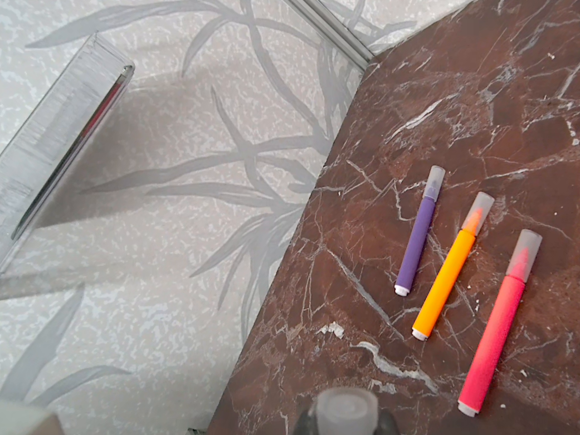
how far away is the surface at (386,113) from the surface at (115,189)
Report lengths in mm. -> Roughly 429 mm.
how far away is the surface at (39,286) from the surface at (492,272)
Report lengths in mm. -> Roughly 590 mm.
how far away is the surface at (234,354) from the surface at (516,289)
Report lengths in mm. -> Roughly 533 mm.
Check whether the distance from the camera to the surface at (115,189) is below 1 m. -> yes
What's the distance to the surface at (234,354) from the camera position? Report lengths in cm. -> Looks like 68.8 cm.
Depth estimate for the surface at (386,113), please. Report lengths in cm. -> It's 56.5 cm away.
